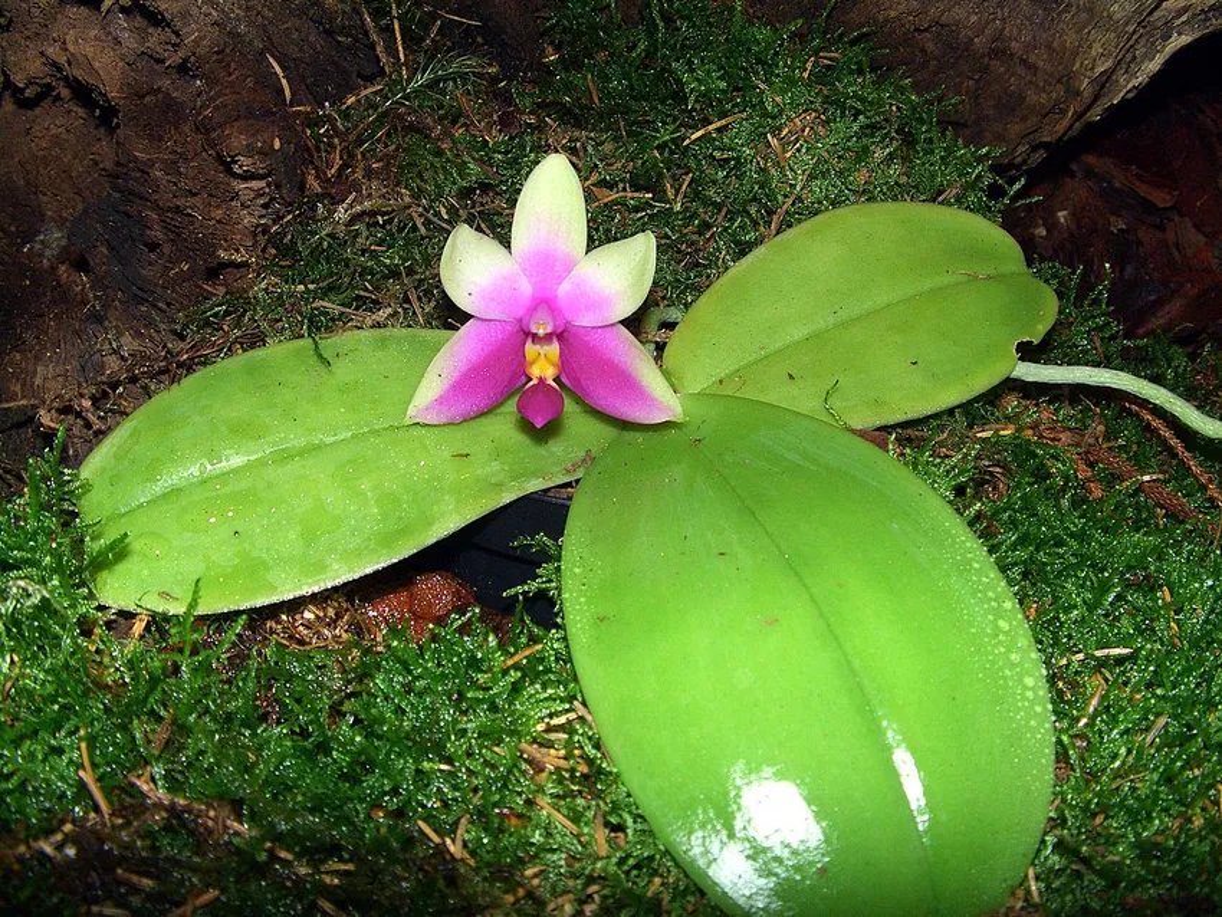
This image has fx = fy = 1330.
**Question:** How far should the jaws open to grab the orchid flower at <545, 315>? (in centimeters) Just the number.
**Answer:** 5.2

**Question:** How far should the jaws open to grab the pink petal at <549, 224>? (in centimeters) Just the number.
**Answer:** 1.4

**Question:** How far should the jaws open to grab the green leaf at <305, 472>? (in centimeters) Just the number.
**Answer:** 4.9

